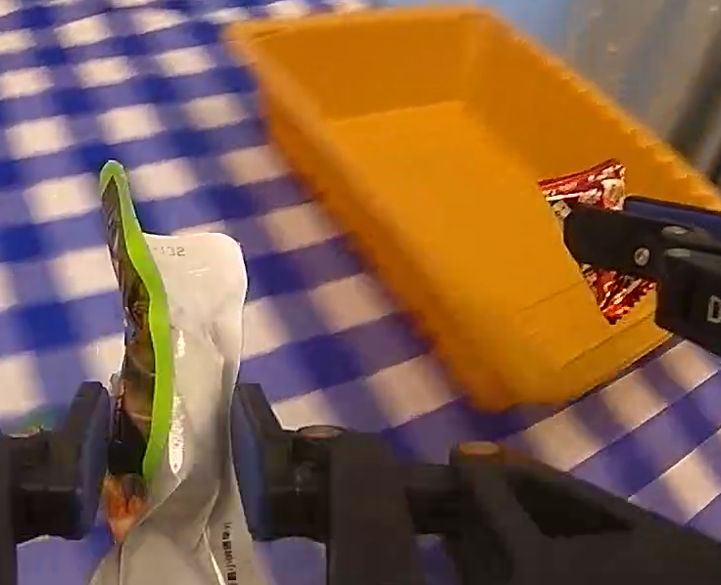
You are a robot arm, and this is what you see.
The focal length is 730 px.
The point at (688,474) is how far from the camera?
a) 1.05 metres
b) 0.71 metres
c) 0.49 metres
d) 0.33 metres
d) 0.33 metres
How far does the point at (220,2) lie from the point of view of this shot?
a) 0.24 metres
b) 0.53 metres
b) 0.53 metres
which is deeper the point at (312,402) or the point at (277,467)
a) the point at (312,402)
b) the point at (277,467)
a) the point at (312,402)
